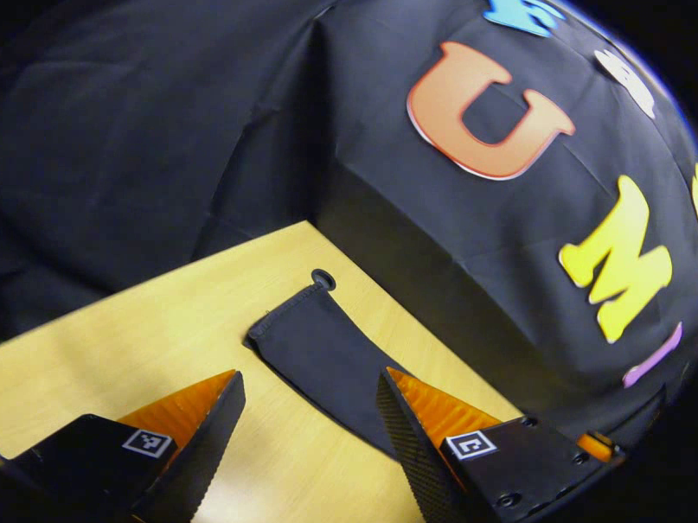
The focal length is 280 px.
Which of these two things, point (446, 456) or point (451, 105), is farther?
point (451, 105)

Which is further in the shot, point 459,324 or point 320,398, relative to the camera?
point 459,324

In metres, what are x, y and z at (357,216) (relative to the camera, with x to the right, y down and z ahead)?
(0.019, -0.104, 0.556)

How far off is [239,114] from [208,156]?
12.8cm

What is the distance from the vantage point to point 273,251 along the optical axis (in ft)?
1.61

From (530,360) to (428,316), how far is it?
270 mm

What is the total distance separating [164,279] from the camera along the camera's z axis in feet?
1.00

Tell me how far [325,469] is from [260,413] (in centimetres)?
11.2

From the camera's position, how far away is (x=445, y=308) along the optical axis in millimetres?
545

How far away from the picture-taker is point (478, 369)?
550 mm

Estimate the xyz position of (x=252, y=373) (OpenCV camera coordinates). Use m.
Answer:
(-0.112, 0.151, 0.289)

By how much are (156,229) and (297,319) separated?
481 mm

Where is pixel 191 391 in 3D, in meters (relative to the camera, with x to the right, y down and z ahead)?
(-0.073, 0.070, 0.102)

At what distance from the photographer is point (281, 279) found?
17.62 inches

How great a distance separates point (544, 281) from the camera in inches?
16.98

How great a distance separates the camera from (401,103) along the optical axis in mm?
441

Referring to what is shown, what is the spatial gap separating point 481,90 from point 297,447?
68.9 cm

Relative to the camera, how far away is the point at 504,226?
44.5 cm

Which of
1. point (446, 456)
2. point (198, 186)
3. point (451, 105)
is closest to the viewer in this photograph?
point (446, 456)

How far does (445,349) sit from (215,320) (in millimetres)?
486

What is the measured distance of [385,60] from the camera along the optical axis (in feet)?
1.35

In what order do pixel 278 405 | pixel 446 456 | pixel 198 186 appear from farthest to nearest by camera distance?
pixel 198 186 → pixel 278 405 → pixel 446 456

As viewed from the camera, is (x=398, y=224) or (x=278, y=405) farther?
(x=398, y=224)
